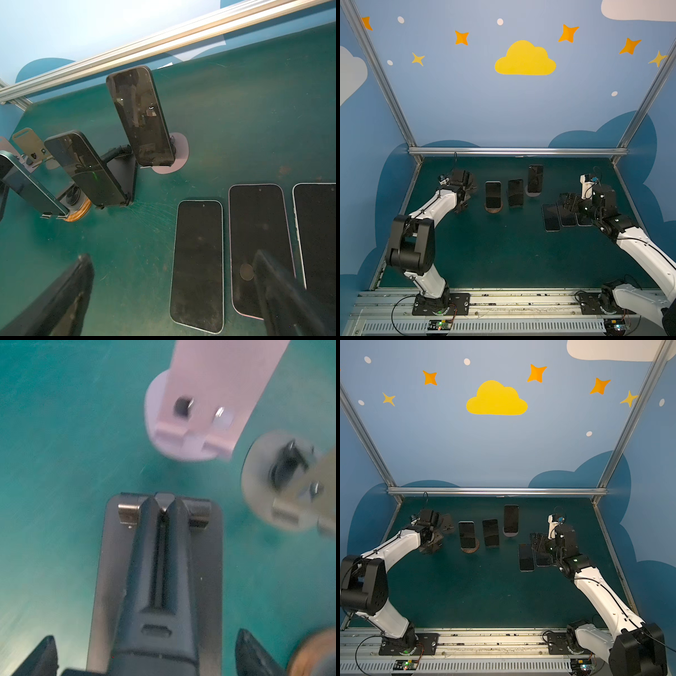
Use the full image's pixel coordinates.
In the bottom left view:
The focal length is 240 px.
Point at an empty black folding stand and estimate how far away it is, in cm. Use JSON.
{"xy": [158, 566], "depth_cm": 9.8}
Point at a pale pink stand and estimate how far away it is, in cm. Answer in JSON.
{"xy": [221, 372], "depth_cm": 14.9}
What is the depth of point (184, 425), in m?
0.18
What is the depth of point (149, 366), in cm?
22.0
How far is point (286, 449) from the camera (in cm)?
21.2
